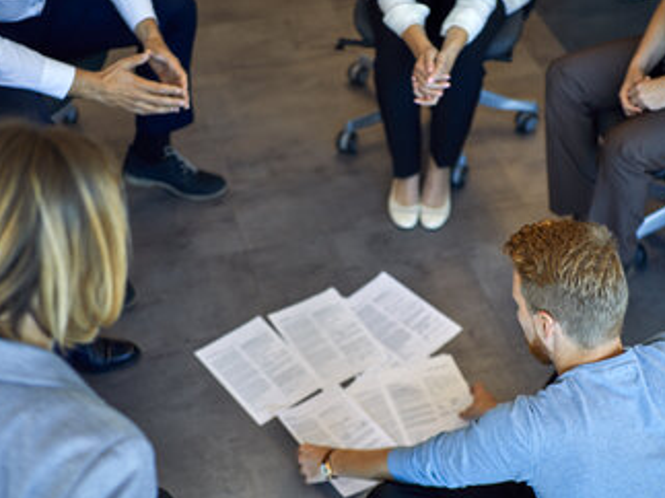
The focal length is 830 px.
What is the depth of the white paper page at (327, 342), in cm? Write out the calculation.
Endpoints: (301, 301), (358, 375)
Physical size ≈ 27.3 cm
Apparent size = sqrt((358 - 301)^2 + (375 - 301)^2) = 93 px
Distance from the camera = focal length * physical size / apparent size = 830 * 27.3 / 93 = 243.6 cm
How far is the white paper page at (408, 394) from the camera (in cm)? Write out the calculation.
Endpoints: (364, 412), (468, 383)
Physical size ≈ 29.4 cm
Apparent size = sqrt((468 - 364)^2 + (412 - 383)^2) = 108 px
Distance from the camera = focal length * physical size / apparent size = 830 * 29.4 / 108 = 225.9 cm
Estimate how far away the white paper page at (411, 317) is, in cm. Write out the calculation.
Endpoints: (374, 277), (433, 354)
Physical size ≈ 28.9 cm
Apparent size = sqrt((433 - 374)^2 + (354 - 277)^2) = 97 px
Distance from the camera = focal length * physical size / apparent size = 830 * 28.9 / 97 = 247.3 cm
